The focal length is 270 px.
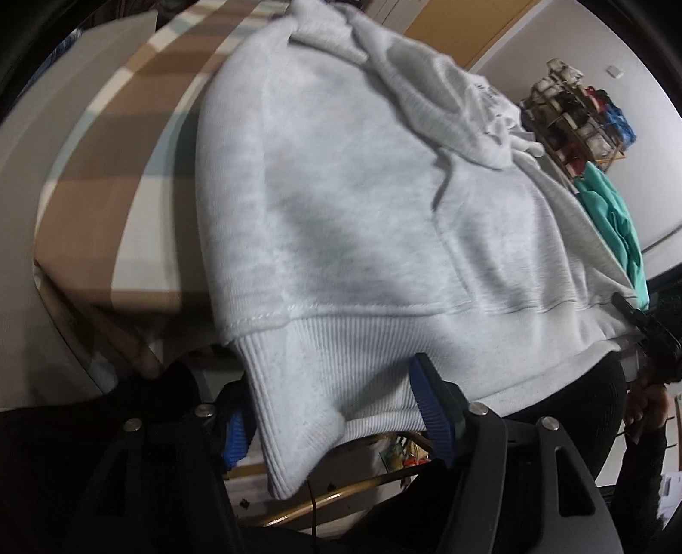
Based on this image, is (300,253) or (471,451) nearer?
(471,451)

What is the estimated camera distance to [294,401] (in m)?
0.09

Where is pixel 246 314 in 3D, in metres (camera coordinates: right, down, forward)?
(-0.030, 0.012, 0.079)

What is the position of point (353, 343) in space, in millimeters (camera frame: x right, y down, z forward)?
(5, 28, 108)

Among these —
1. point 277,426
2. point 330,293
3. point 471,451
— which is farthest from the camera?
point 330,293

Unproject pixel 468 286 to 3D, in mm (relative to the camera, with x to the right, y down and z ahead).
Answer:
(68, 4, 129)

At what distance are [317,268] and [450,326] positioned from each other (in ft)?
0.22

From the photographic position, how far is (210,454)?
50 millimetres

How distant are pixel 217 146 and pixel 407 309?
0.341 feet

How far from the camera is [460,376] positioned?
0.12 meters

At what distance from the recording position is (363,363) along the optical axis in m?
0.11

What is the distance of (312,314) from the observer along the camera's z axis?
103 mm

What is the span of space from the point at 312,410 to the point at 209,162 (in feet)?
0.35

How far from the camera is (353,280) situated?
10.6 centimetres

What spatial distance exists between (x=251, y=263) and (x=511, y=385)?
154mm

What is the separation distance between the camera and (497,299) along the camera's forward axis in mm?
134

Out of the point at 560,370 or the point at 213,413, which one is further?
the point at 560,370

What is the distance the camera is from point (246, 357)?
7.7 centimetres

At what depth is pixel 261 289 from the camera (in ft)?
0.27

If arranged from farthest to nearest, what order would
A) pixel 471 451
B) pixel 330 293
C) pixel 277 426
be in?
pixel 330 293, pixel 277 426, pixel 471 451

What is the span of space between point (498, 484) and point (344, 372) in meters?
0.08

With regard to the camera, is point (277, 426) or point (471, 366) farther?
point (471, 366)

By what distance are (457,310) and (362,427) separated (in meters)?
0.07
